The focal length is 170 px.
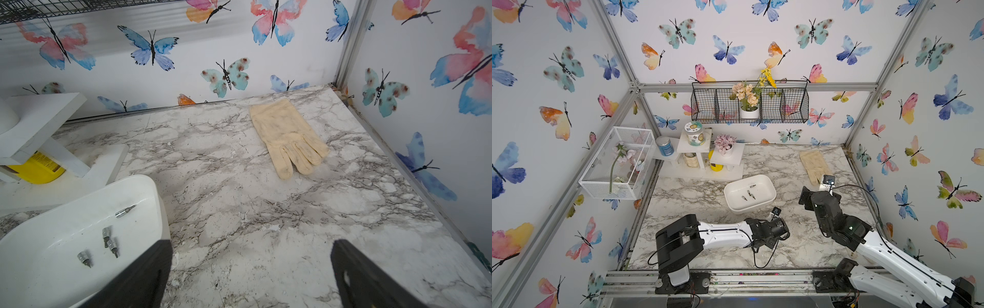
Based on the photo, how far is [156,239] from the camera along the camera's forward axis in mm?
310

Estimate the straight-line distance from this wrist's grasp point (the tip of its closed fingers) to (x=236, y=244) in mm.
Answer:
226

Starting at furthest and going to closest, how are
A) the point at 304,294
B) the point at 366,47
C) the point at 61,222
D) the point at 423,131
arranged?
1. the point at 366,47
2. the point at 423,131
3. the point at 61,222
4. the point at 304,294

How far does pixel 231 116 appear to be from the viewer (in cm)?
51.1

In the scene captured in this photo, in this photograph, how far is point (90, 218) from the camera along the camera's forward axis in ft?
1.058

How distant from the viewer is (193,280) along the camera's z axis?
272 millimetres

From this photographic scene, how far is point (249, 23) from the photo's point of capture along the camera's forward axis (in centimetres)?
45.6

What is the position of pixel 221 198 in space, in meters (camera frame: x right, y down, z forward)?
(-0.052, 0.086, 0.353)

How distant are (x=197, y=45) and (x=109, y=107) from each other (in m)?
0.354

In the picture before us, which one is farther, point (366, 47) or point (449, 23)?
point (366, 47)

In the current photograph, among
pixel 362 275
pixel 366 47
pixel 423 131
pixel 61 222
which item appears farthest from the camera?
pixel 366 47

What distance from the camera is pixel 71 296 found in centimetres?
26.6

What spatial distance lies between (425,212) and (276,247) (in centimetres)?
27.4

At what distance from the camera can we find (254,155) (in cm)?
41.6

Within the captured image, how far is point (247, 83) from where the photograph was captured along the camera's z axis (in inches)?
21.88

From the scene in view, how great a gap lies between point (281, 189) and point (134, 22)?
518 mm

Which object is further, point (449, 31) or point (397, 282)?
point (449, 31)

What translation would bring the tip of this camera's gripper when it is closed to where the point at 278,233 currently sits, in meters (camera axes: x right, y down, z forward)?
(0.054, 0.083, 0.209)

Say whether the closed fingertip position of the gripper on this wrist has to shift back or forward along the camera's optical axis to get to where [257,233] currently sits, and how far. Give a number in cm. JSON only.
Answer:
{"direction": "forward", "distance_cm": 21.2}

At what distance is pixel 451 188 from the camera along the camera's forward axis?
0.335 meters

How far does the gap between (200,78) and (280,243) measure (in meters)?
0.477

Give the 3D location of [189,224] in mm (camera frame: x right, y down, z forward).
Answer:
(-109, 127, 324)

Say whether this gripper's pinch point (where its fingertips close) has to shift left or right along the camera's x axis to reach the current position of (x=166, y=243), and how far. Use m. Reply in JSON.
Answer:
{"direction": "left", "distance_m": 0.044}

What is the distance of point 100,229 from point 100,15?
456 millimetres

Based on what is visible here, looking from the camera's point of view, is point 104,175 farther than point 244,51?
No

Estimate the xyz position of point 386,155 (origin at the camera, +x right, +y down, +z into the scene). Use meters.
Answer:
(0.313, 0.006, 0.387)

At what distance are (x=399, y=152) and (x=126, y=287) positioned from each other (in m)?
0.564
